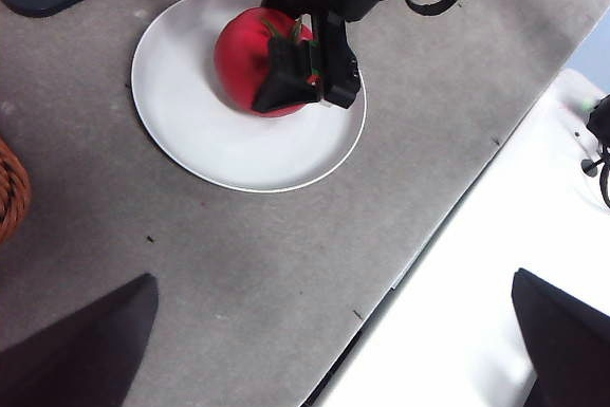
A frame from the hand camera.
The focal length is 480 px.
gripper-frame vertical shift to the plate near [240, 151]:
4.9 centimeters down
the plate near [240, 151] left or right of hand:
Left
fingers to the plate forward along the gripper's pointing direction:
25.3 centimeters
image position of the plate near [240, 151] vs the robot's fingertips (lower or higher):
Higher
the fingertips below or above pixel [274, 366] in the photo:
Above
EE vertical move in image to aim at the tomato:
Up
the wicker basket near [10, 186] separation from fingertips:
22.9 centimeters
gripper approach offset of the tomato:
24.9 centimeters
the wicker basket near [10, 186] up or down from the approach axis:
Down
